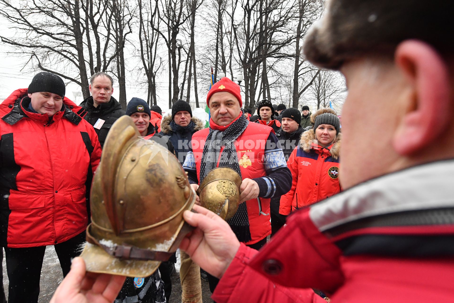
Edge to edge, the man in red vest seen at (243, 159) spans 0.56 m.
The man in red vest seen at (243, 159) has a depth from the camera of 1.65 m.
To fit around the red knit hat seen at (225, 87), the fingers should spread 0.20 m.
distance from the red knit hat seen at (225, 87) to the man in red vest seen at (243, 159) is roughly 0.44 m
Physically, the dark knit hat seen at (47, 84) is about 0.22 m in length.
